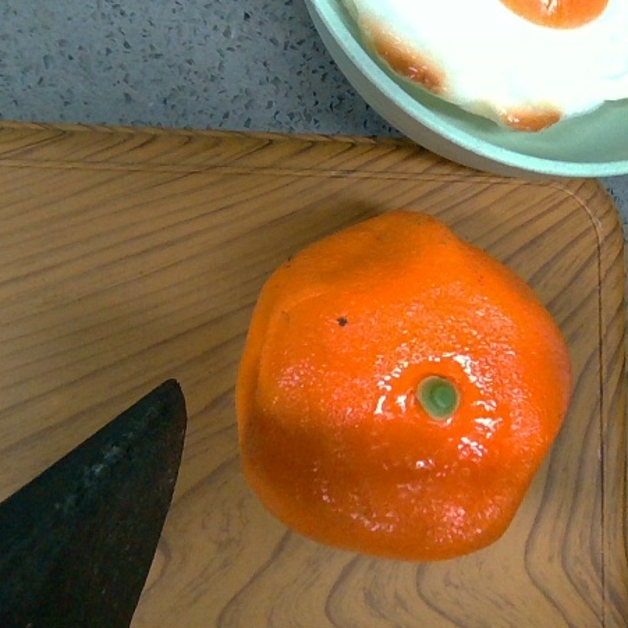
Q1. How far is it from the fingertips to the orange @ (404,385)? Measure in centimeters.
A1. It measures 0.6 centimeters.

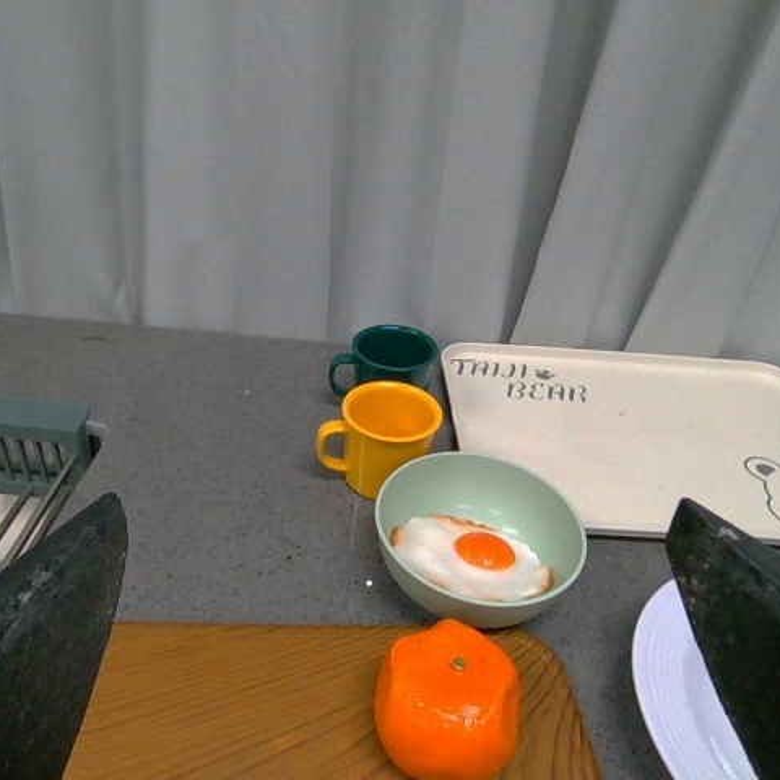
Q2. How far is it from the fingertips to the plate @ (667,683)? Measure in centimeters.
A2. It measures 33.4 centimeters.

